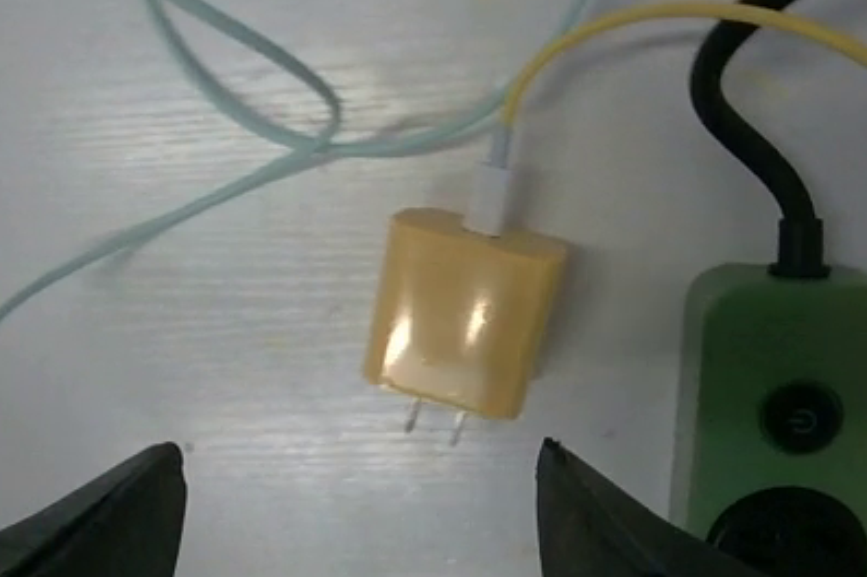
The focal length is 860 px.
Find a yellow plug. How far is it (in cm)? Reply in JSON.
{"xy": [464, 307], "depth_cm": 20.6}
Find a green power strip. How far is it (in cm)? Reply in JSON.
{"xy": [798, 366], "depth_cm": 19.3}
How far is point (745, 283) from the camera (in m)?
0.193
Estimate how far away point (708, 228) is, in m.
0.216
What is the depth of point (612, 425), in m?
0.233
